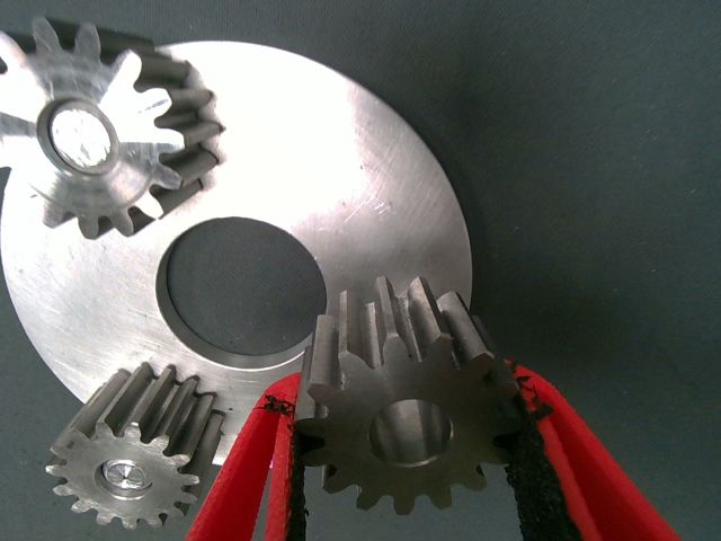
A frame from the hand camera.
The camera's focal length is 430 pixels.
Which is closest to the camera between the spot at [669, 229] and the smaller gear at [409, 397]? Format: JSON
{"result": "smaller gear at [409, 397]"}
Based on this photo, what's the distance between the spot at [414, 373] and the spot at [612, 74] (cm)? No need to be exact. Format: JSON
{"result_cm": 10}
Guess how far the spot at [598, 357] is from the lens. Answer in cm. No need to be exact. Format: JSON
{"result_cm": 15}
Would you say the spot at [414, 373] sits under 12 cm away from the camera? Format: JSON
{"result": true}
